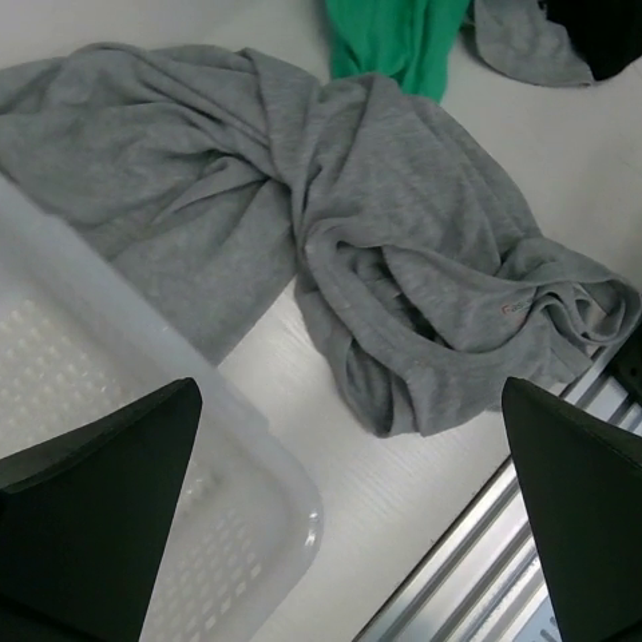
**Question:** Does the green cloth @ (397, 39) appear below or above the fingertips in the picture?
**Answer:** In the picture, the green cloth @ (397, 39) is above the fingertips.

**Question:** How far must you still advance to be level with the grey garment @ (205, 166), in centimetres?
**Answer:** 21.9 centimetres more.

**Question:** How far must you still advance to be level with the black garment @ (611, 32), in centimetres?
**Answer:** 37.0 centimetres more.

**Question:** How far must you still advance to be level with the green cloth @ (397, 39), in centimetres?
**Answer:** 30.7 centimetres more.

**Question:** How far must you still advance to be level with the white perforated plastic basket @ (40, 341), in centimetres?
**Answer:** 11.7 centimetres more.

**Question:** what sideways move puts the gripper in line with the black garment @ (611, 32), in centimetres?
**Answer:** 20.8 centimetres to the right, more or less.

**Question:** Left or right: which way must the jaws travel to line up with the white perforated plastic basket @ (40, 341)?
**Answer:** Hmm, left.

